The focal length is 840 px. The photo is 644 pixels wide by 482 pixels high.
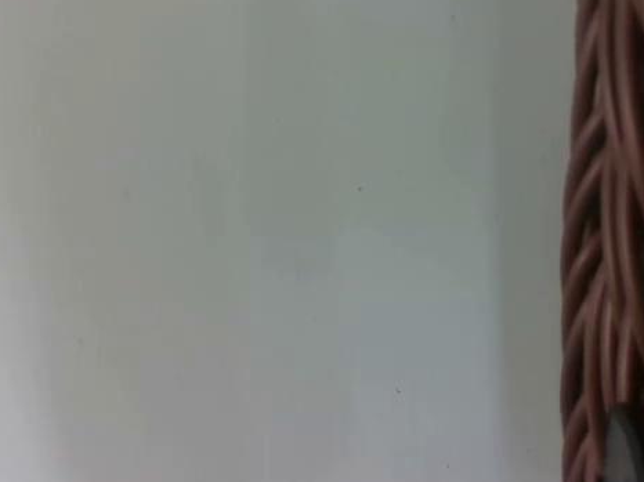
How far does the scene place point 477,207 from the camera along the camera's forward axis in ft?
0.905

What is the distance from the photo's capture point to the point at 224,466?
0.255 m

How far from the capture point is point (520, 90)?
0.905ft

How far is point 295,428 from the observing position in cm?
26.1

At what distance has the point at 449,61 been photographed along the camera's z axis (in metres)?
0.265

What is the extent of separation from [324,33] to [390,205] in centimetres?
5.6

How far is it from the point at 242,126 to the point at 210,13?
33mm

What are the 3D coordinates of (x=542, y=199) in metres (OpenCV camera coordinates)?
(0.075, -0.014, 0.285)

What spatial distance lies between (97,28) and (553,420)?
195mm

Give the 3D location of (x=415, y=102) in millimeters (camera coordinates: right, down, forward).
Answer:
(29, -43, 263)

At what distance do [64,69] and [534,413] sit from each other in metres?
0.187

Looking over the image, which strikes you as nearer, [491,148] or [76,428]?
[76,428]

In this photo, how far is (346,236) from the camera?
261 mm

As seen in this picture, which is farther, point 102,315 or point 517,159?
point 517,159

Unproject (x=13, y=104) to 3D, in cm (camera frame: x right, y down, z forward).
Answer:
(-8.0, -3.6, 22.6)

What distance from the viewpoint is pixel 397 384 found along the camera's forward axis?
272mm

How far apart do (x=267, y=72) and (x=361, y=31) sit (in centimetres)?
3.2

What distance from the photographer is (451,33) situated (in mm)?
264

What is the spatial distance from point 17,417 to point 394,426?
112mm

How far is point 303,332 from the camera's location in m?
0.259
